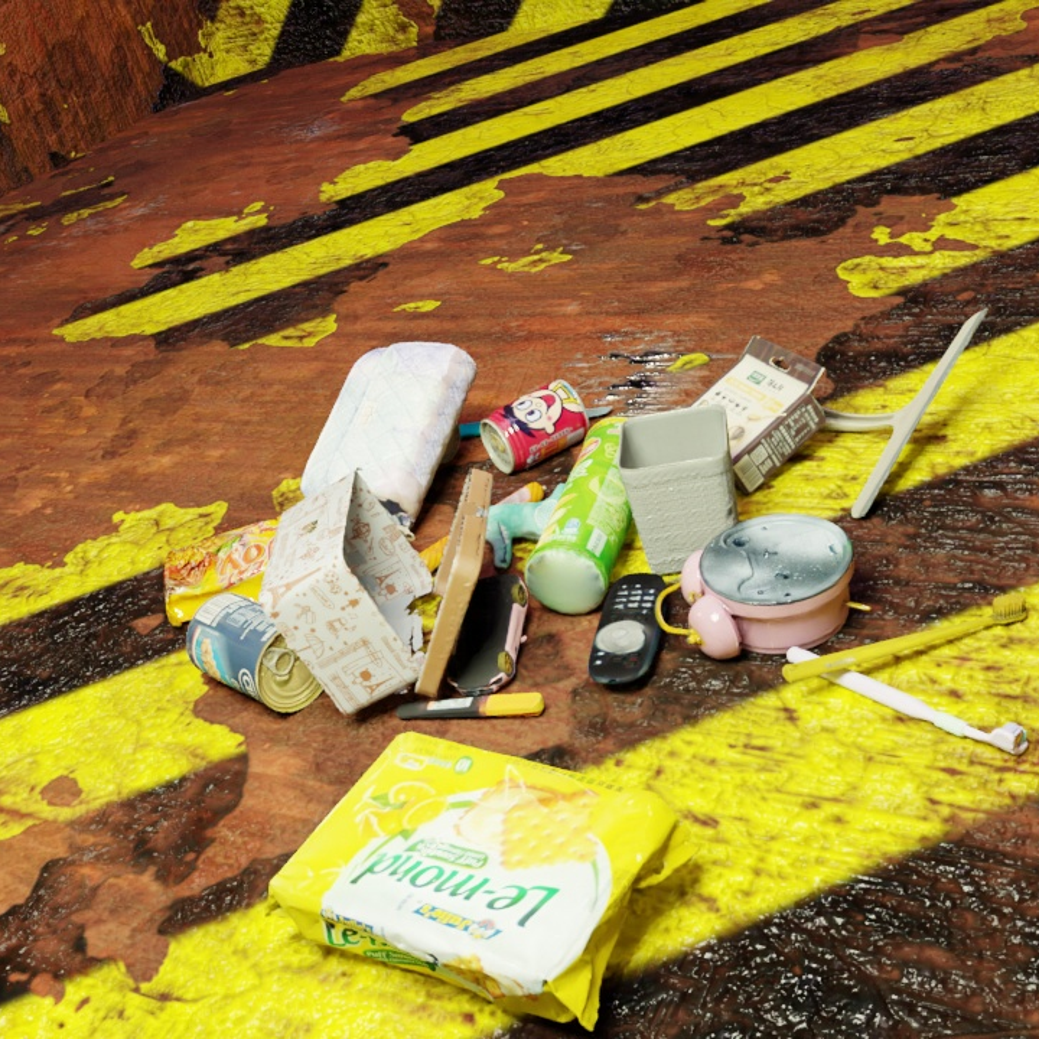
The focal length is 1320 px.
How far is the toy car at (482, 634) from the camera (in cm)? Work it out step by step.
Edges: (514, 573), (472, 696)
Real size across the view ≈ 10.6 cm
Apparent size = √((514 - 472)² + (696 - 573)²) = 130 px
Depth = focal length · real size / apparent size = 1320 · 10.6 / 130 = 107.6 cm
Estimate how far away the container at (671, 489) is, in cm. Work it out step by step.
Edges: (657, 413), (680, 569)
Real size across the view ≈ 13.4 cm
Apparent size = √((680 - 657)² + (569 - 413)²) = 158 px
Depth = focal length · real size / apparent size = 1320 · 13.4 / 158 = 111.9 cm
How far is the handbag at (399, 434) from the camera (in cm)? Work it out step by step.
Edges: (454, 345), (381, 503)
Real size across the view ≈ 17.4 cm
Apparent size = √((454 - 381)² + (503 - 345)²) = 174 px
Depth = focal length · real size / apparent size = 1320 · 17.4 / 174 = 132.0 cm
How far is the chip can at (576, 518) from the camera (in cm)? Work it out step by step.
Edges: (624, 419), (552, 610)
Real size across the view ≈ 18.0 cm
Apparent size = √((624 - 552)² + (610 - 419)²) = 204 px
Depth = focal length · real size / apparent size = 1320 · 18.0 / 204 = 116.5 cm
